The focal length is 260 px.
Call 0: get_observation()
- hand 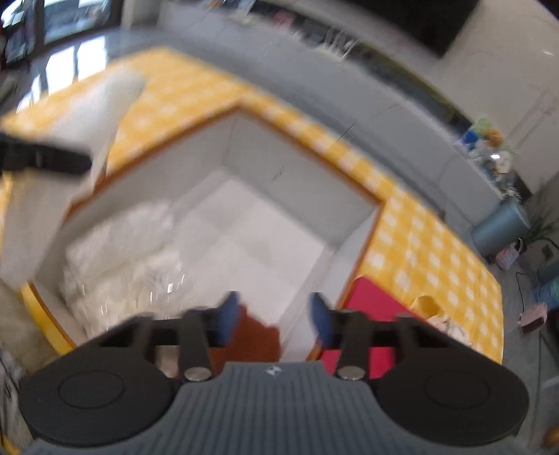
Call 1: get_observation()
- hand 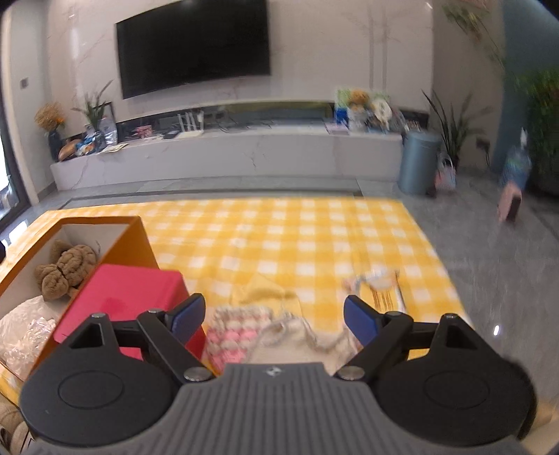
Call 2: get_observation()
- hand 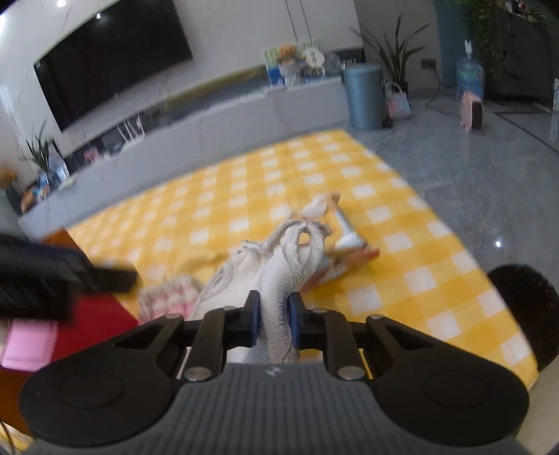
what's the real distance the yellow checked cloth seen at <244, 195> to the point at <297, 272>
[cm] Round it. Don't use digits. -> Twenty-nine centimetres.
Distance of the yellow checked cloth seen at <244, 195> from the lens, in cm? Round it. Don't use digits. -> Forty-one centimetres.
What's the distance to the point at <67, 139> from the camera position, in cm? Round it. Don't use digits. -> One hundred fifty-eight centimetres.
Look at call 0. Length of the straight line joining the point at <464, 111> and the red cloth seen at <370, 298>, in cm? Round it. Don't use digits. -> One hundred eighty-two centimetres.
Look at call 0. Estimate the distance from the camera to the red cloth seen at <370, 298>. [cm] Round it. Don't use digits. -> Twenty-one centimetres.
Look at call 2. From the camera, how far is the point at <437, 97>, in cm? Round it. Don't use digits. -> One hundred seventy-four centimetres.
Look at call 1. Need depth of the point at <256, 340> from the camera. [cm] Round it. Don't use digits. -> Twenty-seven centimetres.
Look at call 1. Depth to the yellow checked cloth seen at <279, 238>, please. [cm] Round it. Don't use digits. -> Forty-eight centimetres.
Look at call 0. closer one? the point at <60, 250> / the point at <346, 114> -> The point at <60, 250>.
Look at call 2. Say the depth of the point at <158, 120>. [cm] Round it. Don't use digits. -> One hundred sixty-nine centimetres.
